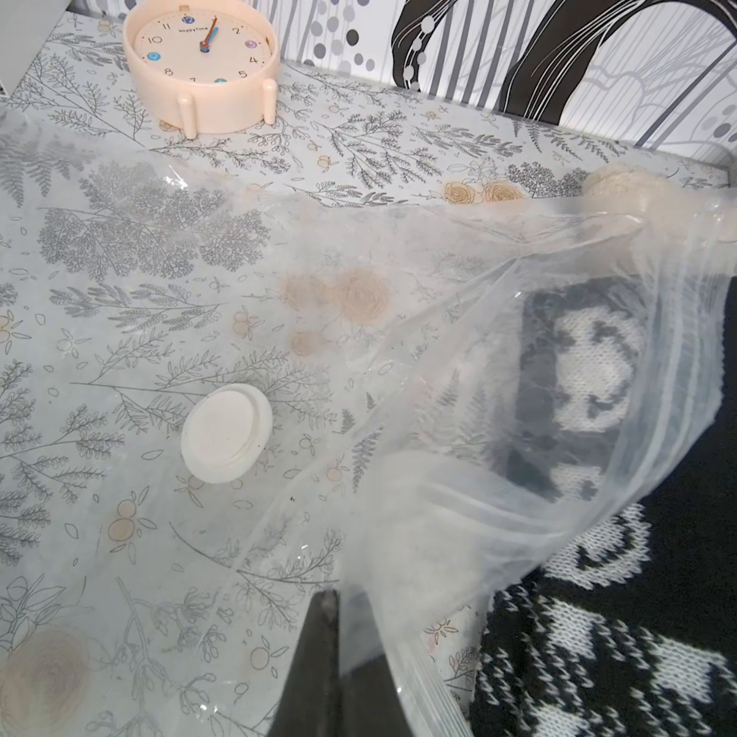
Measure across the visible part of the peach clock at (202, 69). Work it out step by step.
True size ≈ 11.4 cm
Edges: (130, 69), (277, 69)
Apparent size = 277 - 130 = 147 px
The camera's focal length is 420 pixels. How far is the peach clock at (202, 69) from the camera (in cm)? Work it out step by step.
Distance from the camera = focal length · true size / apparent size = 420 · 11.4 / 147 = 32.6 cm
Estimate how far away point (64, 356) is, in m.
0.254
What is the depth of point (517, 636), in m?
0.185
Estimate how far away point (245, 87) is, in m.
0.329
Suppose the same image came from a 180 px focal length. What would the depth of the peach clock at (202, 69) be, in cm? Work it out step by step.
Distance from the camera = focal length · true size / apparent size = 180 · 11.4 / 147 = 14.0 cm
